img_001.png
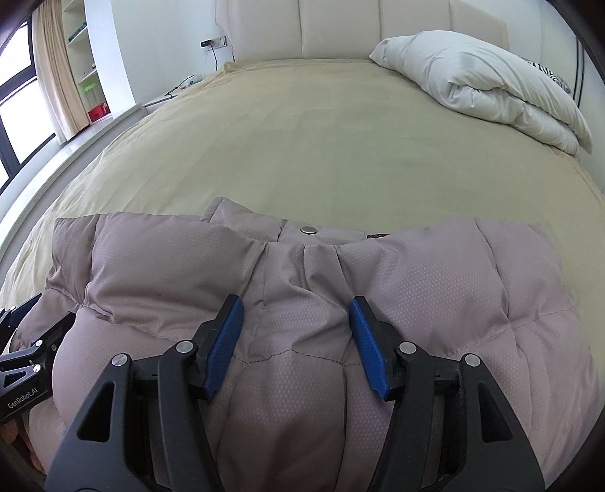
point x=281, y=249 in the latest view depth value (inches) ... 5.2
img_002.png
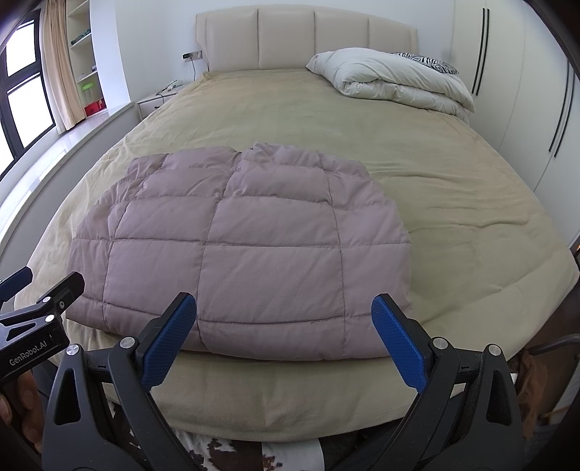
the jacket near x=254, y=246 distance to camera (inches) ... 9.2
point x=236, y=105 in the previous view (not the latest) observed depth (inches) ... 17.9
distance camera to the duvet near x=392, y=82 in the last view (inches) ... 30.8
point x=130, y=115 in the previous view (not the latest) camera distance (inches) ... 41.2
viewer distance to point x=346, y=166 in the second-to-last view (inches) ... 9.8
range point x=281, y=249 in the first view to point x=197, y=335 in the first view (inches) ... 2.7
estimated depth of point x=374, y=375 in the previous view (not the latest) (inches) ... 2.7
